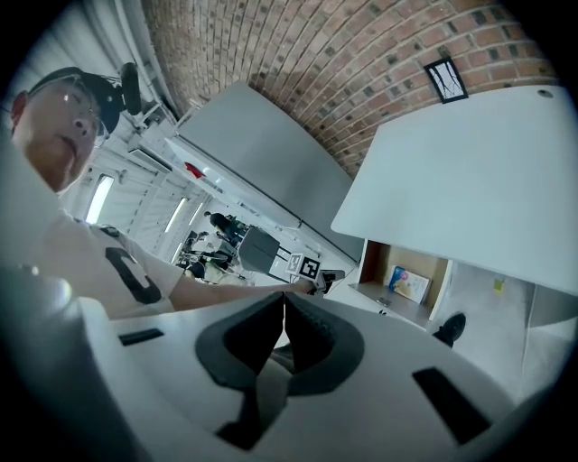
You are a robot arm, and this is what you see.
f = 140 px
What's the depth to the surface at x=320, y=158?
820 mm
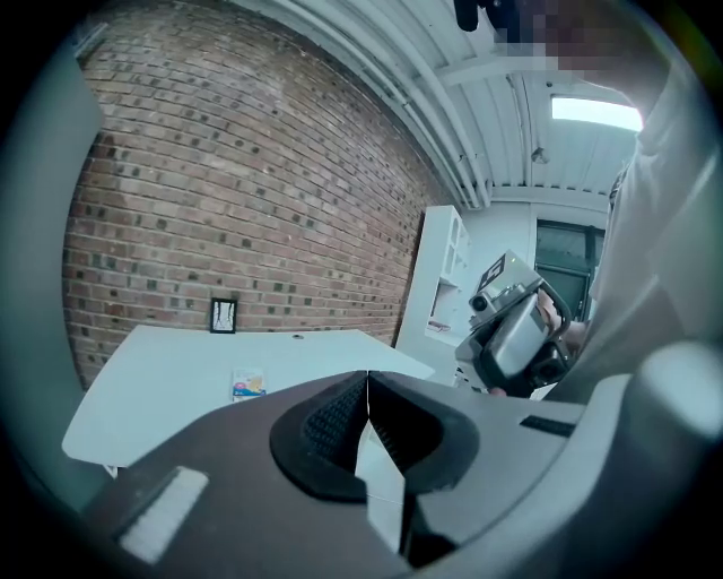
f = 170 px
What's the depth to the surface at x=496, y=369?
81 mm
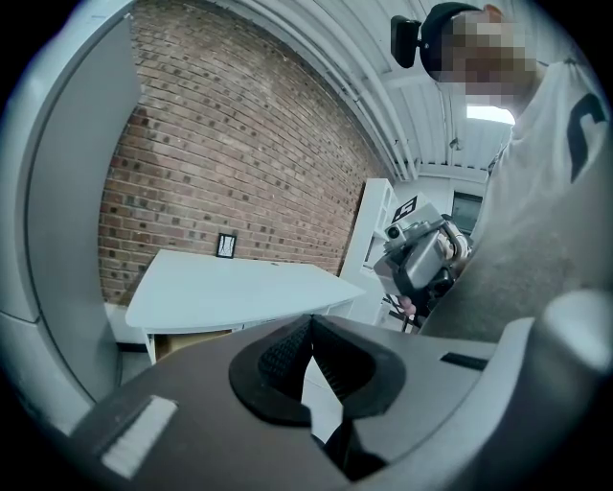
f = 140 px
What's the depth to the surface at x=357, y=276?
1642 mm
